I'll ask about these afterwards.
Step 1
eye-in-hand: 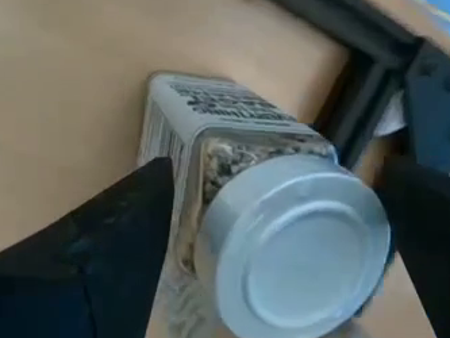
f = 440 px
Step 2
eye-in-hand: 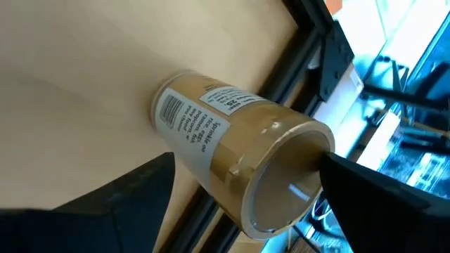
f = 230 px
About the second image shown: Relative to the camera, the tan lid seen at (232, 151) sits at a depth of 3.8 inches.
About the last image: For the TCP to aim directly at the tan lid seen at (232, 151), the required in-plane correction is 0.3 inches to the left and 0.5 inches up.
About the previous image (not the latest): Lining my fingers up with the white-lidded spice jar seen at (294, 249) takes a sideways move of 0.1 inches to the right.
